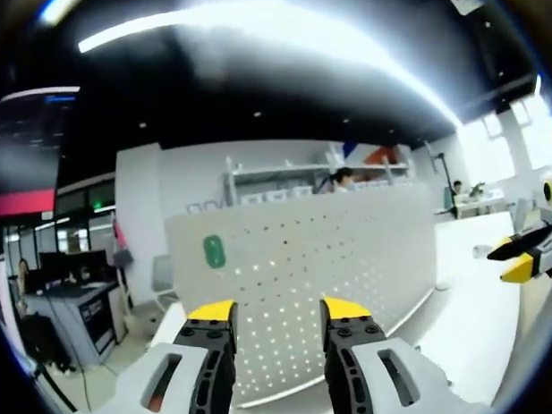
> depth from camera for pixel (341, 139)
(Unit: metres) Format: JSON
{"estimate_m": 3.556}
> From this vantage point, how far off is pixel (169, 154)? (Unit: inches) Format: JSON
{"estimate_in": 100.8}
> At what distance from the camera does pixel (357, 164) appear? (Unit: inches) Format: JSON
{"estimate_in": 114.8}
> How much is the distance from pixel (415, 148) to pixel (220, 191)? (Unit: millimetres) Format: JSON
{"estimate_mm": 5148}
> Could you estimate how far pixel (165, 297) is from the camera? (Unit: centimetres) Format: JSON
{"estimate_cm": 151.8}
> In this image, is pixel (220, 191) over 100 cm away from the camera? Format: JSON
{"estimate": true}
